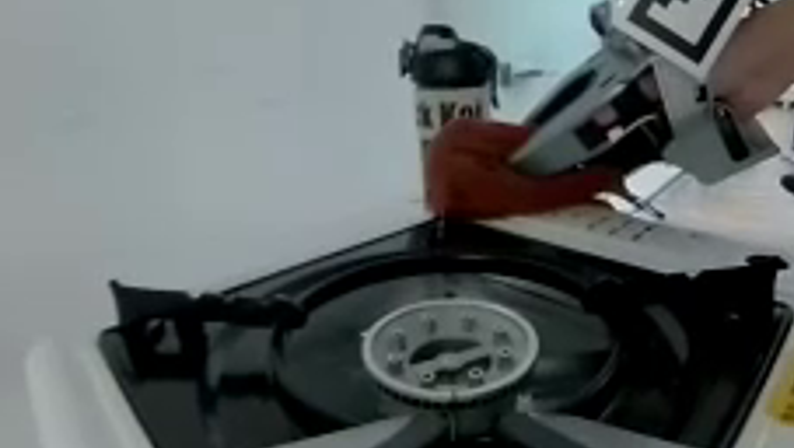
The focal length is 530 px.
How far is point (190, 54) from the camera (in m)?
0.882
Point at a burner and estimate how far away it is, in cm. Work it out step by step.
Position in the image: (466, 348)
Edges: (361, 361), (535, 343)
Span in the image = sqrt((535 - 361)^2 + (361 - 343)^2) = 175 px
Real span: about 6.5 cm
Distance = focal length * real span / span in the image = 530 * 6.5 / 175 = 19.7 cm
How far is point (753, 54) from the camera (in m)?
0.289
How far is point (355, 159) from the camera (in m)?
1.193
